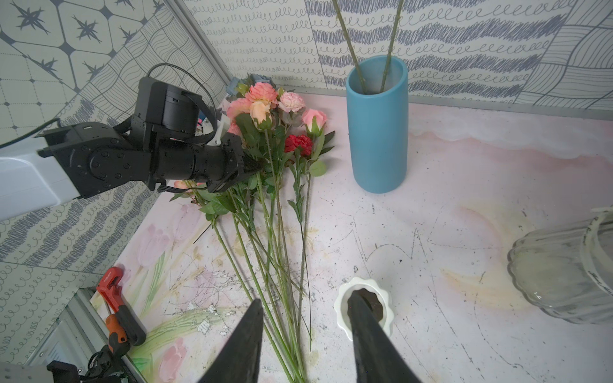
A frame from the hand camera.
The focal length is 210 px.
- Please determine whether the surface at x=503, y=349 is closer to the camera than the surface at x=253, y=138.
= Yes.
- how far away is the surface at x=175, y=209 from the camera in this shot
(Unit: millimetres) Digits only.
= 582
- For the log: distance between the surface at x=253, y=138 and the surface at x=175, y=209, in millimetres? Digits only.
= 318
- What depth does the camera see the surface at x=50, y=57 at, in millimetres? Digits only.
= 434
